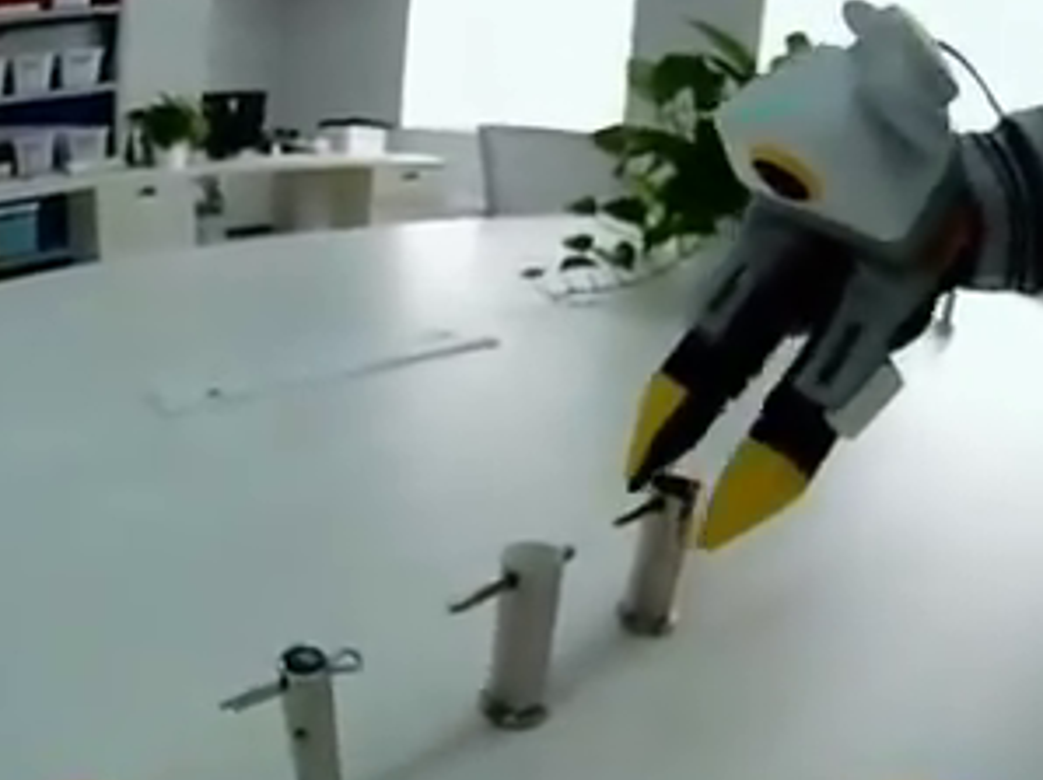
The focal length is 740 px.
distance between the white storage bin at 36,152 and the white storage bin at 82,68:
65.7 centimetres
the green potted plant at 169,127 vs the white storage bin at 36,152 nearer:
The green potted plant
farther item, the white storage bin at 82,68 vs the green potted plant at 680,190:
The white storage bin
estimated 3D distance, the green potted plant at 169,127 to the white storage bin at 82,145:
192.1 centimetres
